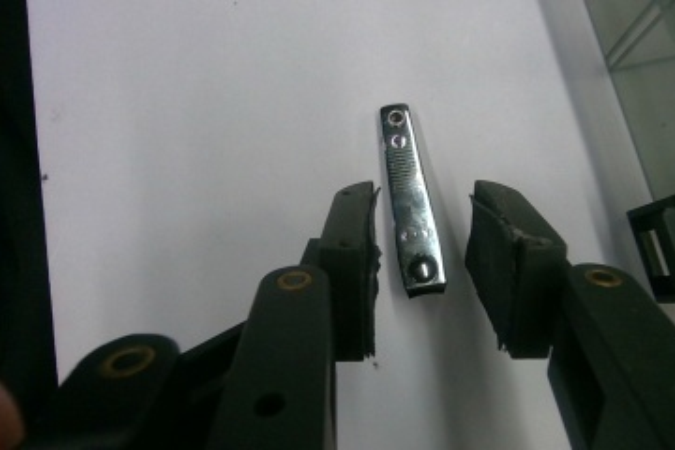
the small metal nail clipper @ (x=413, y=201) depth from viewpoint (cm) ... 11
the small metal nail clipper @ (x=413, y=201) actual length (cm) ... 6
